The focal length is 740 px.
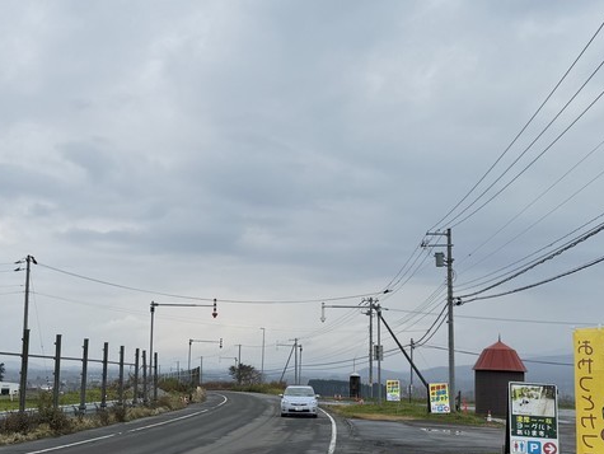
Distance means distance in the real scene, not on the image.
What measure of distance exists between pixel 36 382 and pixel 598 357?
24.7 meters

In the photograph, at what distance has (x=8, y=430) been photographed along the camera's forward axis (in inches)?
747

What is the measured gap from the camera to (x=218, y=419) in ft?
104

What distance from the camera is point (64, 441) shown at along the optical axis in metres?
18.6

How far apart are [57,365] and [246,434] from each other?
657cm

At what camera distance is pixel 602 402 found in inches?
308

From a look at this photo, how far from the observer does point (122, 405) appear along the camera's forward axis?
105 ft

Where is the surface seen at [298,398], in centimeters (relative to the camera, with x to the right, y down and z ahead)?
(-35, 832, 3552)

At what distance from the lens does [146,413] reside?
34.9 metres

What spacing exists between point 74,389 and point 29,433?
2617cm

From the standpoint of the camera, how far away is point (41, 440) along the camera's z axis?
62.5ft

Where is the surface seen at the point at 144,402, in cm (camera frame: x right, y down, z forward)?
(-892, 983, 3999)

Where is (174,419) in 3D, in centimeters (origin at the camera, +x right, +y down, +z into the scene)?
(-570, 848, 3166)

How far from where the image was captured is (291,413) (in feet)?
116

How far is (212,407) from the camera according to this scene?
44.0 meters
